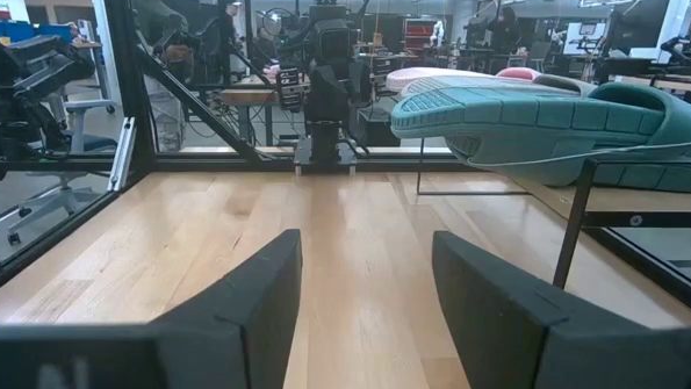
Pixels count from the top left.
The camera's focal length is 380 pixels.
Q1. Work out how far pixel (144,331) is from pixel (222,287). Report lengths in metres. Just the number.
A1. 0.035

Q2. I want to know how far pixel (450,94) is from the camera. Report lengths in metres. Just the number.
A2. 0.282

Q3. Depth reading at pixel (22,346), in metres? Just the number.
A3. 0.032

Q4. I need to know: is pixel (222,287) nearer the camera than pixel (144,331) is? (Y/N)
A4. N

Q5. depth check: pixel (390,293) vs pixel (77,112), which is farther
A5. pixel (77,112)

Q6. How far into the scene is pixel (414,343), counting from the camera, in metres? Just the number.
A6. 0.343

Q7. So how far is pixel (390,293) from pixel (77,112), in metres? Just the number.
A7. 2.285

